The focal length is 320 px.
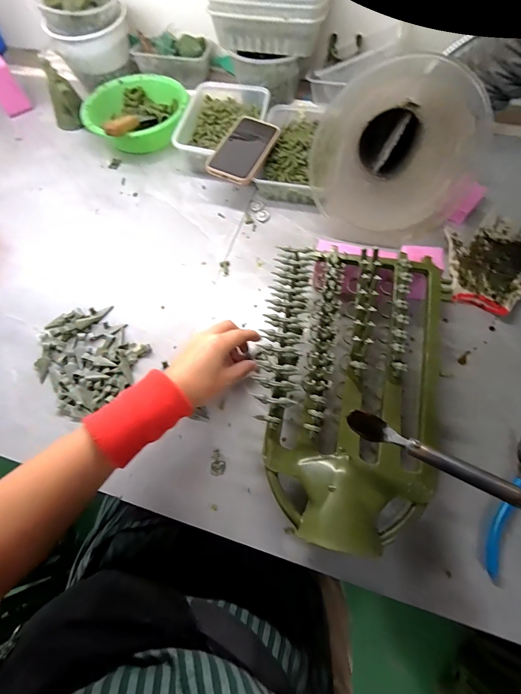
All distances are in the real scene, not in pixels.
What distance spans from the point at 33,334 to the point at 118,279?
15.0 cm

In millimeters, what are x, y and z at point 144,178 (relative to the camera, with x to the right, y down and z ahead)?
(-225, -328, 612)

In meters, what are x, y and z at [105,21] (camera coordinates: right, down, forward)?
(-0.304, -0.639, 0.619)

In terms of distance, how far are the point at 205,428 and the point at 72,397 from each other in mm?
187

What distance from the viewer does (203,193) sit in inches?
23.14

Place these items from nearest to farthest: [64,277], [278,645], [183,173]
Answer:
[278,645] → [64,277] → [183,173]

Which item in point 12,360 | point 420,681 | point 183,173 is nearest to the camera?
point 12,360

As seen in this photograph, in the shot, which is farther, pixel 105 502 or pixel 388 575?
pixel 105 502

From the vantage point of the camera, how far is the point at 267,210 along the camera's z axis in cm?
56.1

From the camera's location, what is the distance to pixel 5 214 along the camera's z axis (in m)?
0.576

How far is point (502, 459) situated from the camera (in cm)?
36.8

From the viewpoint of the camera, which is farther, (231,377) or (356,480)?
(231,377)

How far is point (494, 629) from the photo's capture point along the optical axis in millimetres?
306

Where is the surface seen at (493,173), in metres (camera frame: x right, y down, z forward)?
(0.481, -0.357, 0.650)

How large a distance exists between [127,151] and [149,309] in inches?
14.36

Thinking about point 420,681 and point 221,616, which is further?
point 420,681

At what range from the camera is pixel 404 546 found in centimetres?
33.5

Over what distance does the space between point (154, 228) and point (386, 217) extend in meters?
0.393

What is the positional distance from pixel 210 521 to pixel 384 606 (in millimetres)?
963

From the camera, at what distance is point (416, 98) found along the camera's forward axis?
449mm

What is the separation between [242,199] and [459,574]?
61.6 centimetres

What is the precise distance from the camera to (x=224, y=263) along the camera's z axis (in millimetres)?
511

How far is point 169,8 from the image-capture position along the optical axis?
0.716 m
